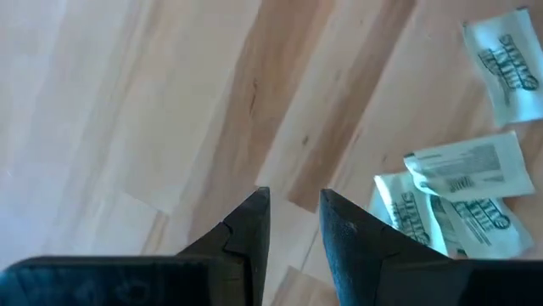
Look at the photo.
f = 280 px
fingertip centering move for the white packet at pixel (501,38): Right: 11.8cm; up: 6.5cm.
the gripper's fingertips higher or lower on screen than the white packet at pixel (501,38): Lower.
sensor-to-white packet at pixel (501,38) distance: 15.3cm.
